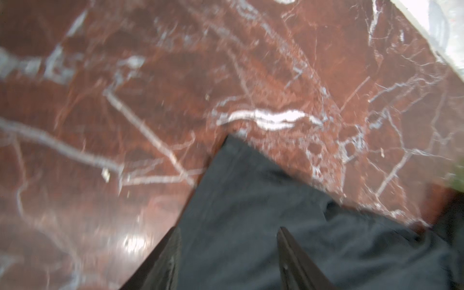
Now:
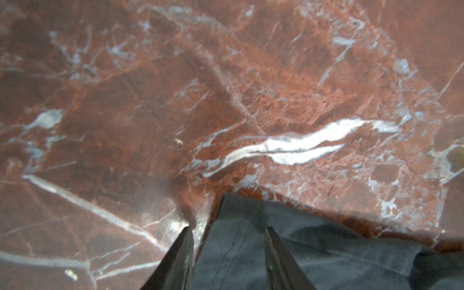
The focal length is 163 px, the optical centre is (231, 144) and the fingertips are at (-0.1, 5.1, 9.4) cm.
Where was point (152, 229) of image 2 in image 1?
[176, 152]
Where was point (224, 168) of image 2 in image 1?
[229, 121]
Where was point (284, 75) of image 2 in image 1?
[268, 78]
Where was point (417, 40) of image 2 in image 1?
[330, 80]
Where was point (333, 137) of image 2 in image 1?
[289, 118]
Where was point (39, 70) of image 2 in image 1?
[141, 34]
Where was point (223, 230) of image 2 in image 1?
[223, 159]
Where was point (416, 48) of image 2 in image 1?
[329, 84]
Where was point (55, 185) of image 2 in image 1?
[122, 103]
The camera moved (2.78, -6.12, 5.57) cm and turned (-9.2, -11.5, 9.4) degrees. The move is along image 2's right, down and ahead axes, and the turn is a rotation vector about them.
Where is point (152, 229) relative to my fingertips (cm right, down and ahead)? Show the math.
In image 1: (176, 152)
Lens distortion: small
With the camera's turn undone = (176, 152) rotated by (9.2, 11.5, -9.4) degrees = (210, 132)
Shift in y = 132 − 229 = -97 px
Pixels from centre = 132 − 144 = -12 px
Depth = (focal length × move down − pixels from centre × move ahead) ÷ shift = (163 × (-6.12) − (-12) × 5.57) ÷ (-97) = (-997.56 − (-66.84)) ÷ (-97) = -930.72 ÷ (-97) = 9.6 cm
Right of the camera ≈ -4.6 cm
Down from the camera ≈ 4.7 cm
From the fingertips = (right, down, depth) − fingertips = (-4.6, 4.7, 9.6) − (-0.1, 5.1, 9.4) = (-4.5, -0.4, 0.2) cm
Would closing now pinch that exact spot? maybe
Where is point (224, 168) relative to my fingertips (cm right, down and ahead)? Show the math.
In image 1: (229, 121)
Lens distortion: small
With the camera's turn undone = (229, 121) rotated by (9.2, 11.5, -9.4) degrees = (256, 91)
Shift in y = 91 − 168 = -77 px
Pixels from centre = 91 − 144 = -53 px
Depth = (focal length × move down − pixels from centre × move ahead) ÷ shift = (163 × (-6.12) − (-53) × 5.57) ÷ (-77) = (-997.56 − (-295.21)) ÷ (-77) = -702.35 ÷ (-77) = 9.1 cm
Right of the camera = (x − centre x) × depth ÷ focal length = (224 − 231) × 9.1 ÷ 163 = -0.4 cm
Down from the camera = (y − centre y) × depth ÷ focal length = (168 − 144) × 9.1 ÷ 163 = 1.3 cm
From the fingertips = (right, down, depth) − fingertips = (-0.4, 1.3, 9.1) − (-0.1, 5.1, 9.4) = (-0.3, -3.8, -0.3) cm
Would closing now pinch that exact spot? no
